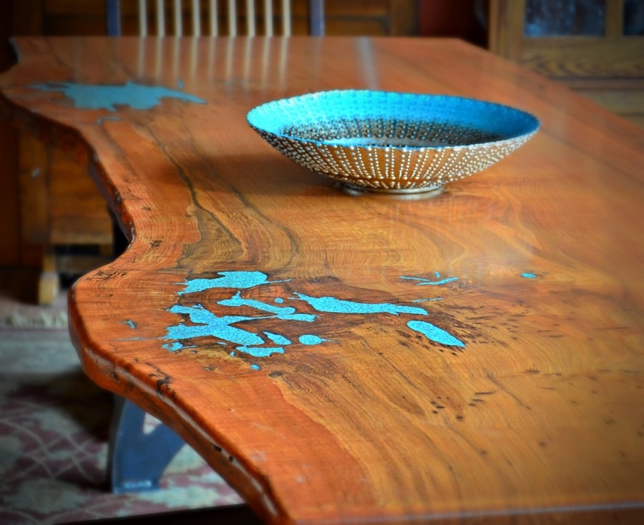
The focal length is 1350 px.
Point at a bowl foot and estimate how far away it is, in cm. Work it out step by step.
Position in the image: (393, 192)
Edge pixels: (340, 187), (441, 192)
Size in pixels = √((441 − 340)² + (192 − 187)²) = 101 px
Real size ≈ 12.6 cm
Distance from the camera = focal length × real size ÷ size in pixels = 1350 × 12.6 ÷ 101 = 168.4 cm
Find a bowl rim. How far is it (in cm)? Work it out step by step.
Position in the image: (452, 97)
Edge pixels: (246, 116), (540, 123)
Size in pixels = √((540 − 246)² + (123 − 116)²) = 294 px
Real size ≈ 37.6 cm
Distance from the camera = focal length × real size ÷ size in pixels = 1350 × 37.6 ÷ 294 = 172.7 cm
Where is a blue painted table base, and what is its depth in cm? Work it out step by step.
Position in the image: (137, 450)
Edge pixels: (132, 403), (142, 491)
Size in pixels = √((142 − 132)² + (491 − 403)²) = 89 px
Real size ≈ 16.4 cm
Distance from the camera = focal length × real size ÷ size in pixels = 1350 × 16.4 ÷ 89 = 248.8 cm
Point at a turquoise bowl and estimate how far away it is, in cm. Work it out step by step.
Position in the image: (391, 137)
Edge pixels: (250, 124), (527, 139)
Size in pixels = √((527 − 250)² + (139 − 124)²) = 277 px
Real size ≈ 36.6 cm
Distance from the camera = focal length × real size ÷ size in pixels = 1350 × 36.6 ÷ 277 = 178.4 cm
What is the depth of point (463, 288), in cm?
140.0
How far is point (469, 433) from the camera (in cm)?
116.3
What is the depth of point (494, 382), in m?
1.229
